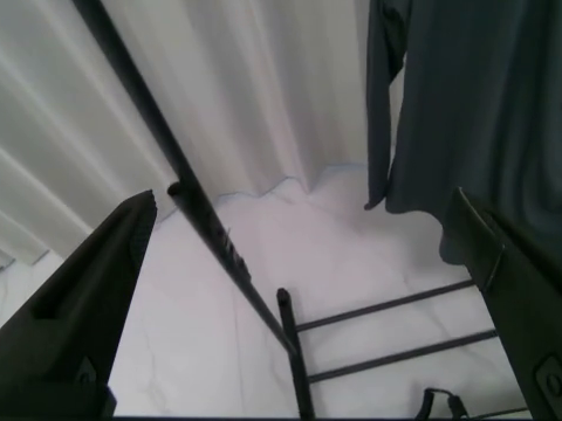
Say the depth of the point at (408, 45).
53.9 cm.
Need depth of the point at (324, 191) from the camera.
136.2 cm.
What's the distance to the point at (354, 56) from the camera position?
105.9 cm.
